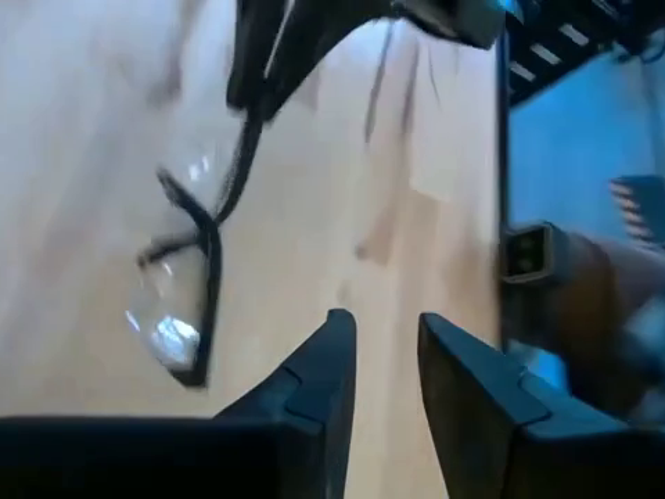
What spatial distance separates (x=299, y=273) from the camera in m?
0.289

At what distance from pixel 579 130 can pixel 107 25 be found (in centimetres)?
191.2

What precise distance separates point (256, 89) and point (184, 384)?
0.155 m

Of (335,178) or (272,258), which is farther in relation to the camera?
(335,178)

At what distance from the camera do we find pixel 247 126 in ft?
0.953

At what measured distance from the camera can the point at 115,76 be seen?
26.3 centimetres

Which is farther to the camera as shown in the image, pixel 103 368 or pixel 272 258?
pixel 272 258

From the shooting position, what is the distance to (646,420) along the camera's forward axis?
0.557 m

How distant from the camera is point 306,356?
0.078m

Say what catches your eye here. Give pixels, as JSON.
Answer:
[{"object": "glasses", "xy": [187, 270]}]

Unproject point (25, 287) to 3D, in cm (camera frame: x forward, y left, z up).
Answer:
(21.4, 14.8, -1.8)

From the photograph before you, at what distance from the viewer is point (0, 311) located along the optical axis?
20.6 centimetres

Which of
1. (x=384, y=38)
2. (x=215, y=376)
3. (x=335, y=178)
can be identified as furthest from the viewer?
(x=384, y=38)

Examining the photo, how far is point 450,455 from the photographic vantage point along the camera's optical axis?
3.04 inches

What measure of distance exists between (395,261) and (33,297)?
0.733 feet

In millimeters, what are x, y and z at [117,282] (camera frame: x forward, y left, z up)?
(234, 113, -17)

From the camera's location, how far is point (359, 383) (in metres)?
0.288

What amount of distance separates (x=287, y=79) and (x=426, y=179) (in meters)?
0.192
